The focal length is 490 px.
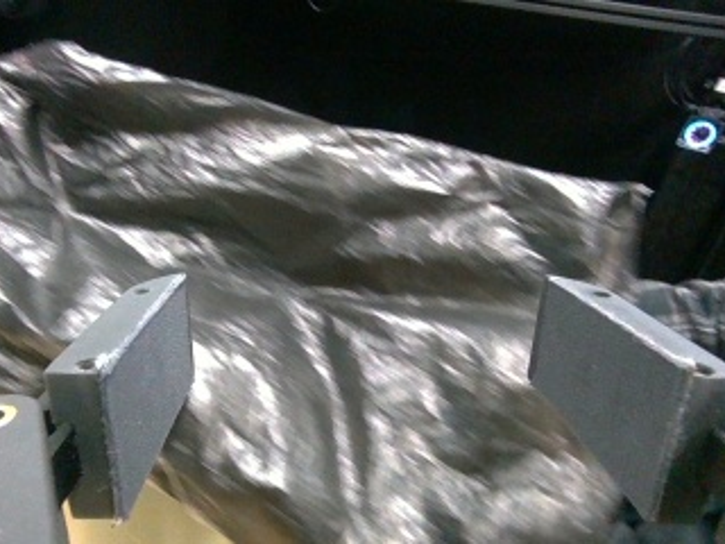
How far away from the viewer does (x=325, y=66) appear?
1266mm

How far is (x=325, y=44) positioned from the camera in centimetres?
124.1

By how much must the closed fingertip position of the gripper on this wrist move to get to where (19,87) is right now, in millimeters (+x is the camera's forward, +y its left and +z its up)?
(53, 123, 68)

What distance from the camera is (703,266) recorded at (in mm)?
1250

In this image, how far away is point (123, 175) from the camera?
0.163m

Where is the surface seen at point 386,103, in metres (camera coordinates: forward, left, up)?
(1.289, -0.059, 0.439)

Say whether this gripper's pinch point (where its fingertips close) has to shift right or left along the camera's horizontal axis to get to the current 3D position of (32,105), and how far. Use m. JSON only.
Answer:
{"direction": "left", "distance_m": 0.118}

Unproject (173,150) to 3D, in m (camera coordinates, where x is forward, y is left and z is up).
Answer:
(0.165, 0.066, 0.042)

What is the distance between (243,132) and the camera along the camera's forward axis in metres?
0.165

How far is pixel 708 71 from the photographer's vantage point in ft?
3.801

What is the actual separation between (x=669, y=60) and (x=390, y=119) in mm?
639

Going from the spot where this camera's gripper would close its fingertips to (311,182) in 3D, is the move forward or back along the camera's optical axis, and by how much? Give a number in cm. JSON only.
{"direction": "forward", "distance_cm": 4.8}

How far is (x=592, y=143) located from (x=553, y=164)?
0.098m

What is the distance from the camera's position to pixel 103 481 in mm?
66

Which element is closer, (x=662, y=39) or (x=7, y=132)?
(x=7, y=132)

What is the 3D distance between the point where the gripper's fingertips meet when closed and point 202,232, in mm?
78

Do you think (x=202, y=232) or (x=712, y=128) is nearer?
(x=202, y=232)

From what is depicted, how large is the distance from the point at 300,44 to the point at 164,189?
48.21 inches

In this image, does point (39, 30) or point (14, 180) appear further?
point (39, 30)

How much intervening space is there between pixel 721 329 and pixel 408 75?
968mm

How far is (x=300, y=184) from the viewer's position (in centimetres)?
16.0

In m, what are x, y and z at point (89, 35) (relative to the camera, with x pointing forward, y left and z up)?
(1.303, 0.762, 0.662)

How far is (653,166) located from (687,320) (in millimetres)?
940

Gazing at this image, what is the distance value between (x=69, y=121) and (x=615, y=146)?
4.434ft

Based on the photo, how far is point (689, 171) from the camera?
1.230 m
